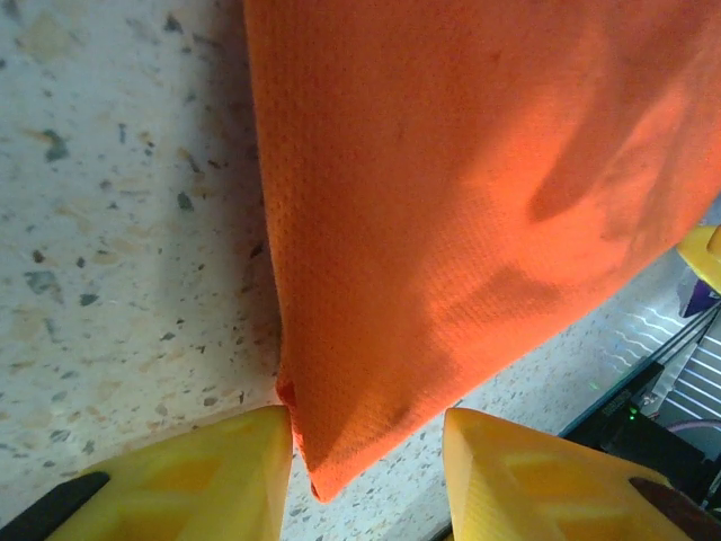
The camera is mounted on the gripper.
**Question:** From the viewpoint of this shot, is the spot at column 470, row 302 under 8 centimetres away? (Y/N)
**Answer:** N

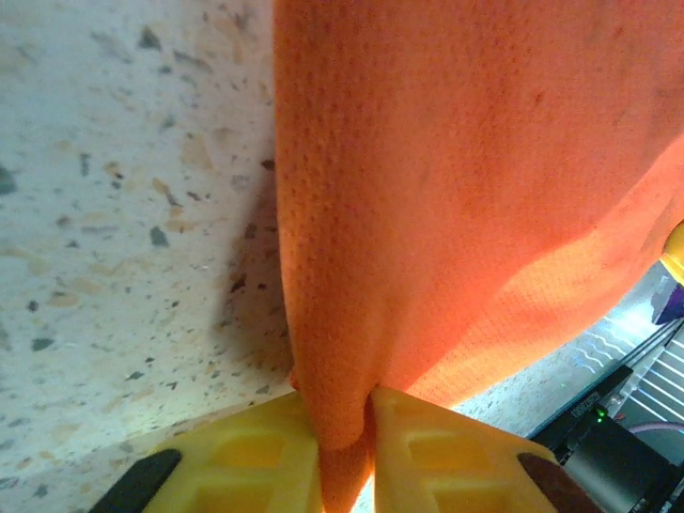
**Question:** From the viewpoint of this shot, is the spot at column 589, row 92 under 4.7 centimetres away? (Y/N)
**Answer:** N

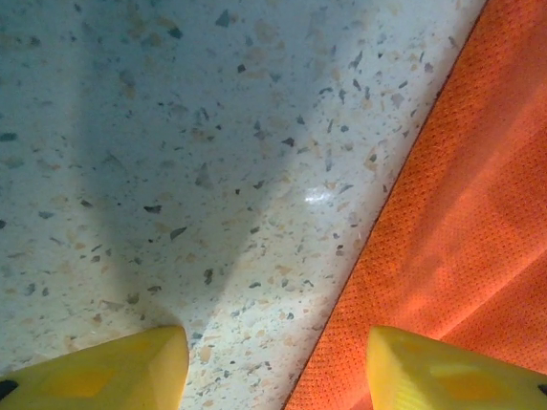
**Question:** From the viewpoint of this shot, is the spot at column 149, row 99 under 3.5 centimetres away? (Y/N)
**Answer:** N

